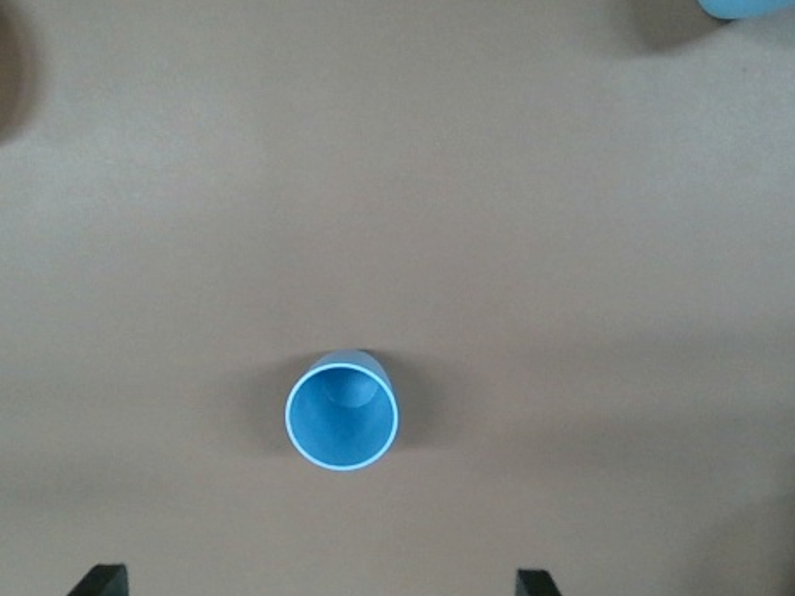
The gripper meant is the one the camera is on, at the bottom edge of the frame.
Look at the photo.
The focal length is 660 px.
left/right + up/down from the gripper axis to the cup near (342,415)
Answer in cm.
left: 1.0 / down: 4.2
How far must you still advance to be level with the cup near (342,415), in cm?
38.0
